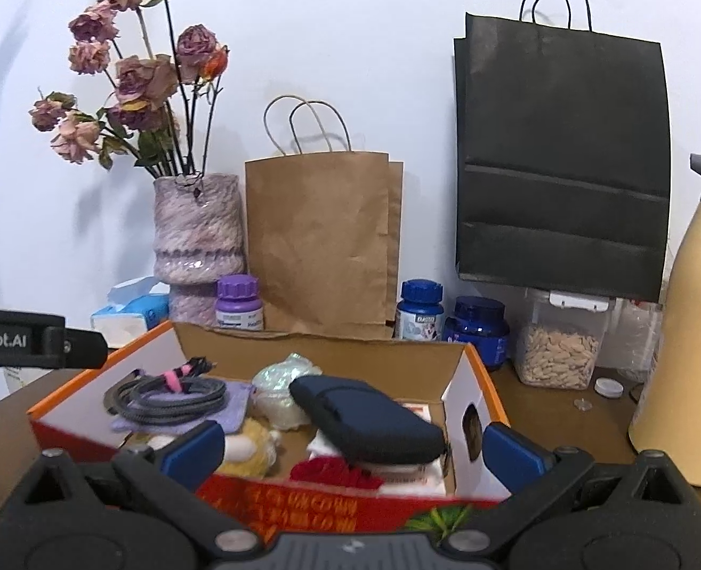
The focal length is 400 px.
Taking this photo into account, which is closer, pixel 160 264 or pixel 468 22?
pixel 468 22

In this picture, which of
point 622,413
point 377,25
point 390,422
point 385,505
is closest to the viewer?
point 385,505

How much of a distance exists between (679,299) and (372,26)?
517 mm

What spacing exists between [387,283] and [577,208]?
25.9cm

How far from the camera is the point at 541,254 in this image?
15.65 inches

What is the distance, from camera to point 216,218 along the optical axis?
49.9 centimetres

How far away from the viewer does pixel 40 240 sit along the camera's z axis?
2.368ft

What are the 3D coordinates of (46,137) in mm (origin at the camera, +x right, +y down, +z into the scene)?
(-691, -364, 665)

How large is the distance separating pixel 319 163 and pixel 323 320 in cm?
20.0

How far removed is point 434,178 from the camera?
52.2 cm

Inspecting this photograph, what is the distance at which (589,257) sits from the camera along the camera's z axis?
1.257 ft

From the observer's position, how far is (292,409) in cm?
32.2

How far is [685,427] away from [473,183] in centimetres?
32.6

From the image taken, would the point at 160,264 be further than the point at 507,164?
Yes

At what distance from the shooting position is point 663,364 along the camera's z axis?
27.3cm

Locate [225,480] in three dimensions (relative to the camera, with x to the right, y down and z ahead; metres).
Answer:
(-0.065, 0.098, 0.178)

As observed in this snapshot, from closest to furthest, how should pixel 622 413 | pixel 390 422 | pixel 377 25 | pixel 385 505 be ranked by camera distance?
pixel 385 505 < pixel 390 422 < pixel 622 413 < pixel 377 25

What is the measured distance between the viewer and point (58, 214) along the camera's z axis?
69.3 cm

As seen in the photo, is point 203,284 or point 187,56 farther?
point 203,284

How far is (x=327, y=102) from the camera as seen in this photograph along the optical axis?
532 millimetres

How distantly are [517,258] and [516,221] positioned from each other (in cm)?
4.1

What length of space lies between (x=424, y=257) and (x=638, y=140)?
0.33 meters

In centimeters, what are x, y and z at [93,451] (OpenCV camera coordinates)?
(-16.0, 9.7, 19.0)
